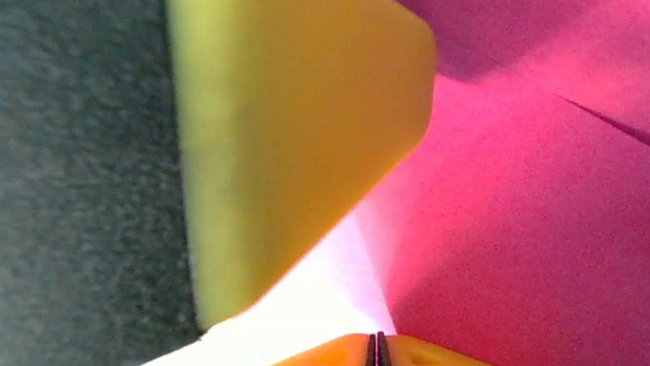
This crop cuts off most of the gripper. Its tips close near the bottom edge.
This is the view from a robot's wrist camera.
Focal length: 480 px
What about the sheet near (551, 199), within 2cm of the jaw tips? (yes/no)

no

